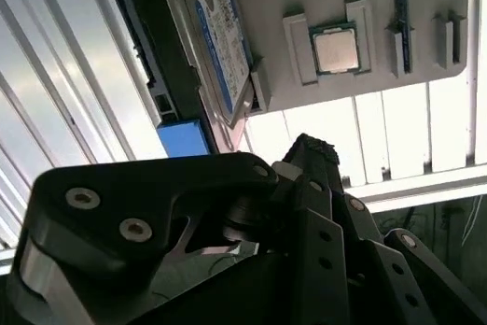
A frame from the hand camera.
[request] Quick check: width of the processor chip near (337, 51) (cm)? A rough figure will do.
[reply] Maybe 3cm.
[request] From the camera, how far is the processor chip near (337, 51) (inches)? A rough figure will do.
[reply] 11in.
